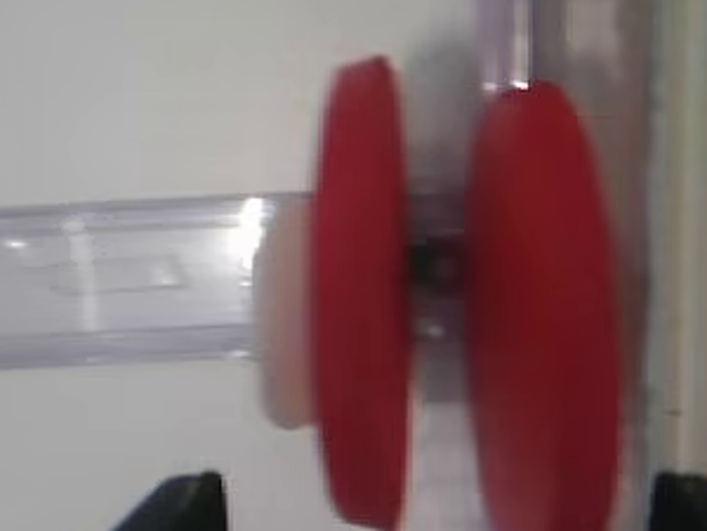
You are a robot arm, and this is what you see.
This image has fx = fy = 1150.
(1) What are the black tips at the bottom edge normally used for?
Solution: Gripping objects
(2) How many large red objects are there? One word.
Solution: Two
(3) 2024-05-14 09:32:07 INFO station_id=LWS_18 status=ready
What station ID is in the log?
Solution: The station ID in the log is LWS_18.
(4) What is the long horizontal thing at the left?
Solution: A clear plastic bar or tube
(5) Camera distance of the spot near [545, 329]? Measure in mm.
Solution: 167 mm.
